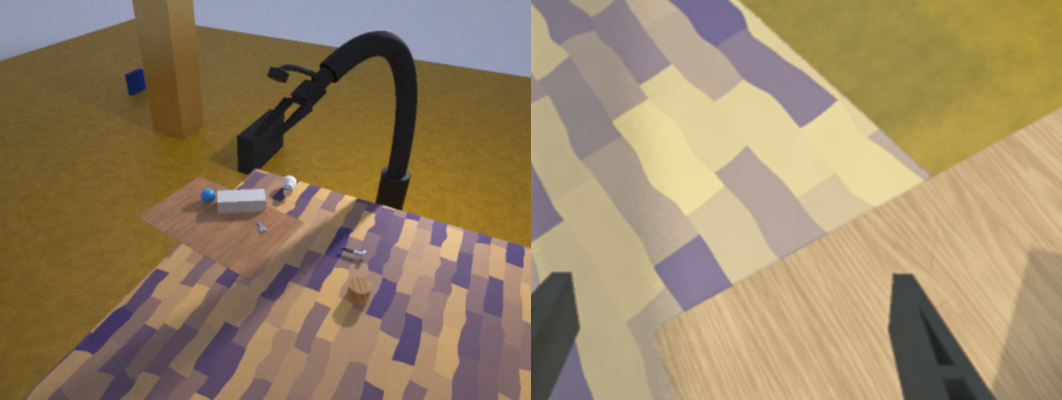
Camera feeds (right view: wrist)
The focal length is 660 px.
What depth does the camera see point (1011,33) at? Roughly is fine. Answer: approx. 167 centimeters
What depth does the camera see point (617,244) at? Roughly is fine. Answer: approx. 48 centimeters
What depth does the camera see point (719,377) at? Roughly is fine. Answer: approx. 41 centimeters
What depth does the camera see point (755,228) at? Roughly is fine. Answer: approx. 47 centimeters
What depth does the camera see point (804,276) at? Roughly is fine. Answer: approx. 44 centimeters
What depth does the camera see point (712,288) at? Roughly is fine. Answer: approx. 45 centimeters
